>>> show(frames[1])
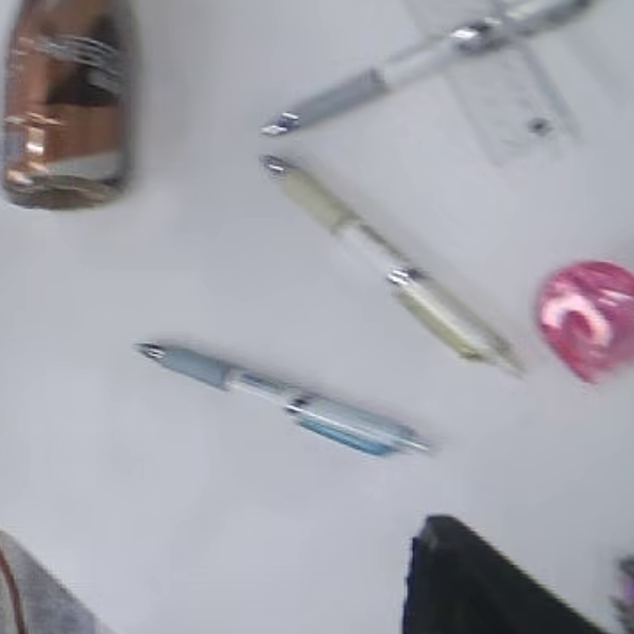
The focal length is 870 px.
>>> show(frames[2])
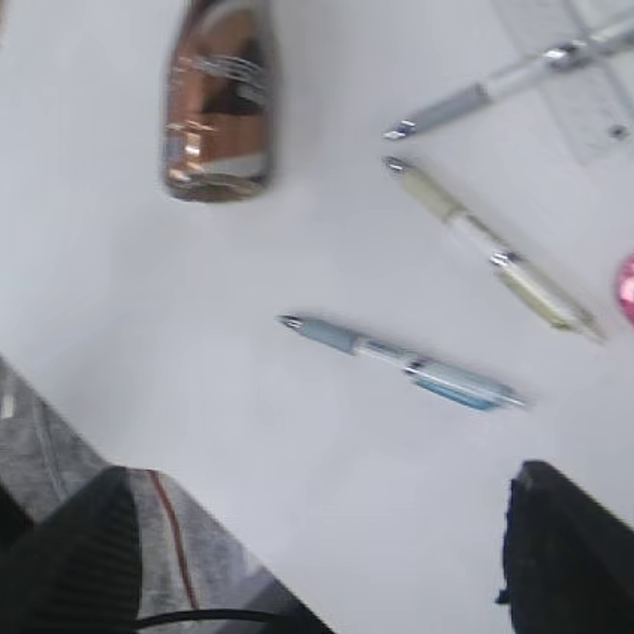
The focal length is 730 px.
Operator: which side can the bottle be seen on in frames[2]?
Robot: left
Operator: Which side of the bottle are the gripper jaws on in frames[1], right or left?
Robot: right
